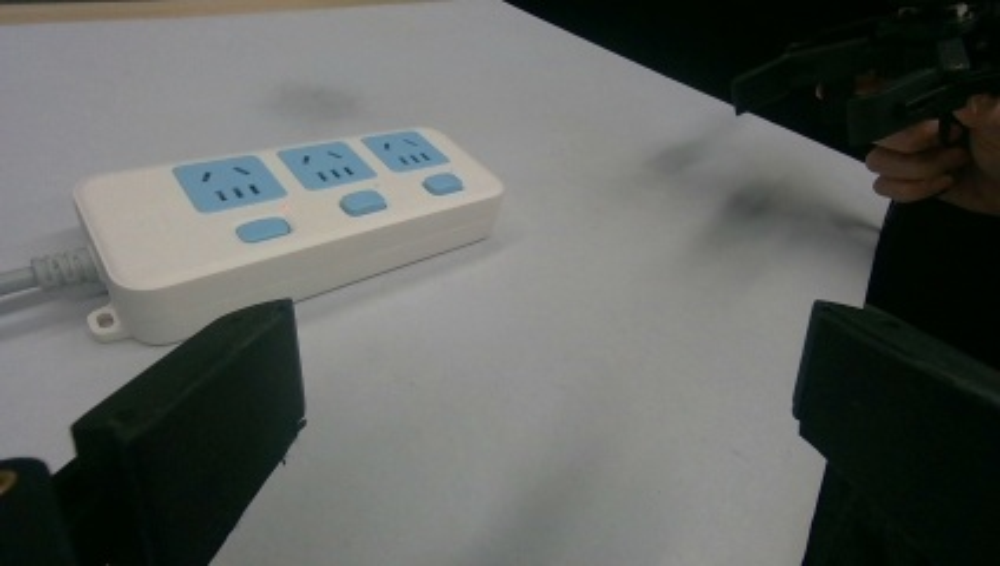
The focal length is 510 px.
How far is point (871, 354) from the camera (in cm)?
7.2
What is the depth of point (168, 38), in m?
0.348
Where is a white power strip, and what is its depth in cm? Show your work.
Position in the image: (229, 232)
Opposite edges: (100, 264), (499, 204)
Size in the image = sqrt((499 - 100)^2 + (264 - 204)^2) = 403 px
True size ≈ 15.9 cm
Depth = focal length * true size / size in the image = 510 * 15.9 / 403 = 20.1 cm
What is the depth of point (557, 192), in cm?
31.9
